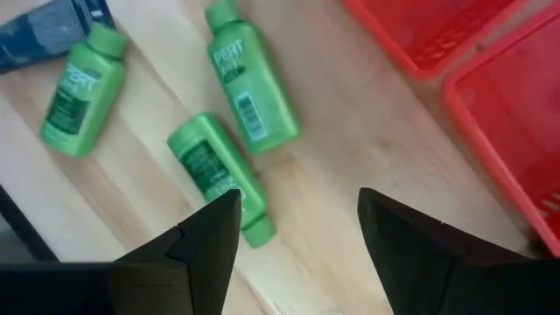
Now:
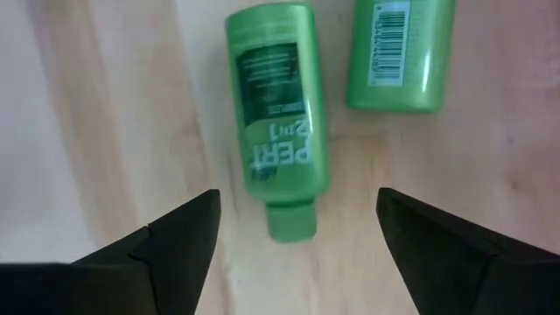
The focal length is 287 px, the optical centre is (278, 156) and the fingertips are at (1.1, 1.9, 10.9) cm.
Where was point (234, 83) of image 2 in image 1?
[187, 173]
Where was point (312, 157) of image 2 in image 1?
[247, 193]
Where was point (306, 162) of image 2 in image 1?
[244, 198]
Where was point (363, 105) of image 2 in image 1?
[263, 149]
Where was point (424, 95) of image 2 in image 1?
[291, 127]
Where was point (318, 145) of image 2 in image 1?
[248, 184]
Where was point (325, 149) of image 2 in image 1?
[256, 183]
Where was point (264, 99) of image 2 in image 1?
[205, 176]
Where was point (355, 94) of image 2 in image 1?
[252, 147]
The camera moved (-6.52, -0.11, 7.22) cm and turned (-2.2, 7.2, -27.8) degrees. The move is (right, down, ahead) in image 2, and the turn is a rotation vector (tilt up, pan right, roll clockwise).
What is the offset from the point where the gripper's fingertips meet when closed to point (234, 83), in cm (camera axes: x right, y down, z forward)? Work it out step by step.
Same point in image 1: (187, 173)
Lens distortion: small
With the camera's turn undone = (187, 173) rotated by (2.2, -7.2, 27.8) degrees = (152, 107)
Shift in x = 152 - 234 = -82 px
Pixels from centre = 152 - 278 = -126 px
Depth = (focal length * move right - pixels from centre * move ahead) / shift = (287 * (-6.52) - (-126) * 7.22) / (-82) = (-1871.24 - (-909.72)) / (-82) = -961.52 / (-82) = 11.7 cm
Right of the camera = (x - centre x) * depth / focal length = (234 - 278) * 11.7 / 287 = -1.8 cm
Down from the camera = (y - centre y) * depth / focal length = (83 - 156) * 11.7 / 287 = -3.0 cm
Offset = (right, down, depth) - fingertips = (-1.8, -3.0, 11.7) - (1.1, 1.9, 10.9) = (-2.9, -4.9, 0.8) cm
Would the fingertips close on that exact spot? no
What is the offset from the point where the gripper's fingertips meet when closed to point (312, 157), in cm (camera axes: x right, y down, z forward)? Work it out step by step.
Same point in image 1: (247, 193)
Lens distortion: small
With the camera's turn undone = (247, 193) rotated by (2.2, -7.2, 27.8) degrees = (200, 155)
Shift in x = 200 - 312 = -112 px
Pixels from centre = 200 - 278 = -78 px
Depth = (focal length * move right - pixels from centre * move ahead) / shift = (287 * (-6.52) - (-78) * 7.22) / (-112) = (-1871.24 - (-563.16)) / (-112) = -1308.08 / (-112) = 11.7 cm
Right of the camera = (x - centre x) * depth / focal length = (312 - 278) * 11.7 / 287 = 1.4 cm
Down from the camera = (y - centre y) * depth / focal length = (157 - 156) * 11.7 / 287 = 0.0 cm
Offset = (right, down, depth) - fingertips = (1.4, 0.0, 11.7) - (1.1, 1.9, 10.9) = (0.3, -1.9, 0.8) cm
Would the fingertips close on that exact spot? maybe
